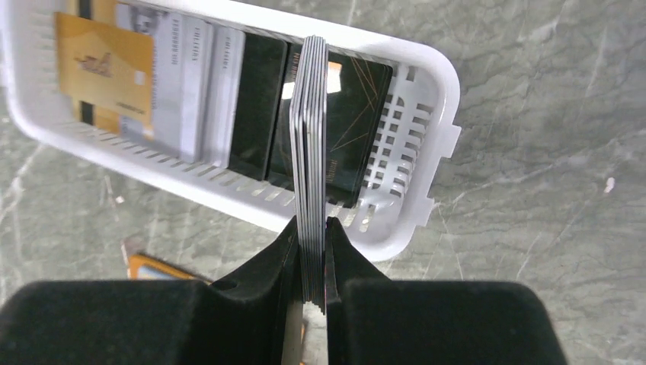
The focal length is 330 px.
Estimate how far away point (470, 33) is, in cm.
16.6
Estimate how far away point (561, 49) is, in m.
0.157
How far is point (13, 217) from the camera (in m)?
0.316
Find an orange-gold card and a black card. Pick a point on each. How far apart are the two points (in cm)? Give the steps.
Orange-gold card: pixel (103, 51), depth ≈ 21.2 cm
Black card: pixel (265, 49), depth ≈ 18.8 cm
Difference across the image ≈ 11.0 cm
Depth difference = 21.2 - 18.8 = 2.4 cm
Straight-line distance = √(difference across the image² + depth difference²) = √(11.0² + 2.4²) = 11.3 cm
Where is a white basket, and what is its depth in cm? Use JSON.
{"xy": [252, 197], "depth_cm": 19.3}
